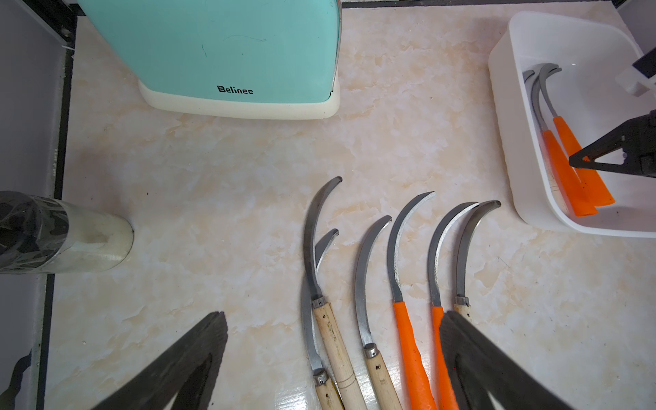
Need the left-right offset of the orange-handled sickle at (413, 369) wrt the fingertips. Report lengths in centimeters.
10.0 cm to the right, more or less.
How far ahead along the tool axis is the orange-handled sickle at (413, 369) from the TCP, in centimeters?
It's 9.6 cm.
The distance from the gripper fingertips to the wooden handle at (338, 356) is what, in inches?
Around 8.2 in, I'd say.
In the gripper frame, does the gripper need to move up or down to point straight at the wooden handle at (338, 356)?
Move down.
